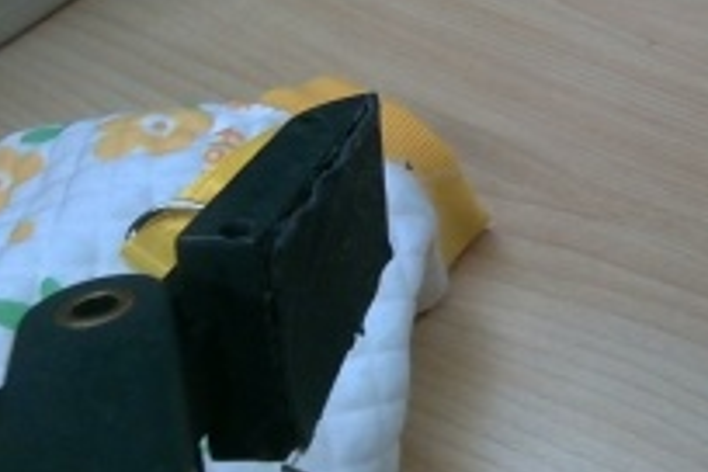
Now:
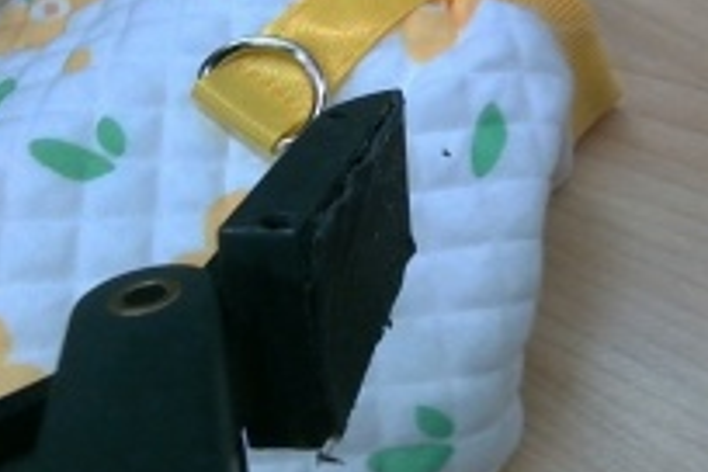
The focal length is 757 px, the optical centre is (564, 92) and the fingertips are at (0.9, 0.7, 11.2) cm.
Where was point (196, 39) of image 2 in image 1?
[124, 207]
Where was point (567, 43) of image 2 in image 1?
[433, 186]
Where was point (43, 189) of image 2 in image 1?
out of view
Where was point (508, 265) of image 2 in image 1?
[381, 372]
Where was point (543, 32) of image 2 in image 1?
[410, 181]
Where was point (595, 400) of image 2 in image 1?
out of view
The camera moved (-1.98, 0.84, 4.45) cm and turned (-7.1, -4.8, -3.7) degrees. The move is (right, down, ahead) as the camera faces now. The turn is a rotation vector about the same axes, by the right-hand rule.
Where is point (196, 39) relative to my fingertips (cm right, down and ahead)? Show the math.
Same point in image 1: (124, 207)
Lens distortion: small
Without the rotation = (124, 207) rotated by (7.1, 4.8, 3.7) degrees = (205, 84)
Disparity in y = 84 - 39 = 45 px
Pixels from centre = 84 - 92 = -8 px
Depth = (focal length * move down - pixels from centre * move ahead) / disparity = (757 * 0.84 - (-8) * 4.45) / 45 = (635.88 - (-35.6)) / 45 = 671.48 / 45 = 14.9 cm
Right of the camera = (x - centre x) * depth / focal length = (196 - 564) * 14.9 / 757 = -7.2 cm
Down from the camera = (y - centre y) * depth / focal length = (39 - 92) * 14.9 / 757 = -1.0 cm
From the fingertips = (right, down, depth) - fingertips = (-7.2, -1.0, 14.9) - (0.9, 0.7, 11.2) = (-8.1, -1.7, 3.7) cm
Between the fingers? no
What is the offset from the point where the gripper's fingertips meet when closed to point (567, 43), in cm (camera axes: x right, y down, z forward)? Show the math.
Same point in image 1: (433, 186)
Lens distortion: small
Without the rotation = (433, 186) rotated by (7.1, 4.8, 3.7) degrees = (496, 85)
Disparity in x = 496 - 567 = -71 px
Pixels from centre = 496 - 564 = -68 px
Depth = (focal length * move right - pixels from centre * move ahead) / disparity = (757 * (-1.98) - (-68) * 4.45) / (-71) = (-1498.86 - (-302.6)) / (-71) = -1196.26 / (-71) = 16.8 cm
Right of the camera = (x - centre x) * depth / focal length = (567 - 564) * 16.8 / 757 = 0.1 cm
Down from the camera = (y - centre y) * depth / focal length = (43 - 92) * 16.8 / 757 = -1.1 cm
From the fingertips = (right, down, depth) - fingertips = (0.1, -1.1, 16.8) - (0.9, 0.7, 11.2) = (-0.8, -1.8, 5.6) cm
Between the fingers? no
